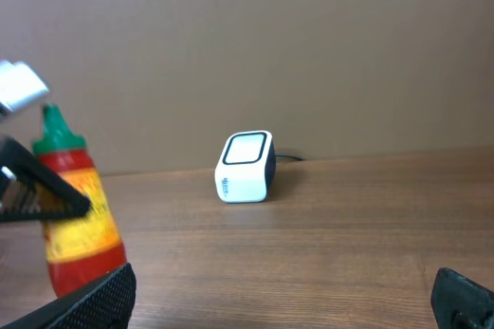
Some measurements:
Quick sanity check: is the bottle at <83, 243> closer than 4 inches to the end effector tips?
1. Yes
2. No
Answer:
2
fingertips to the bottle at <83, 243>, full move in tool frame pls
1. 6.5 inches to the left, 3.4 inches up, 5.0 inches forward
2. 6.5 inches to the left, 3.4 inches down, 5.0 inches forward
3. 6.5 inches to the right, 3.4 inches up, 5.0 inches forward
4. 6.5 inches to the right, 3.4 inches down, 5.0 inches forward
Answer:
2
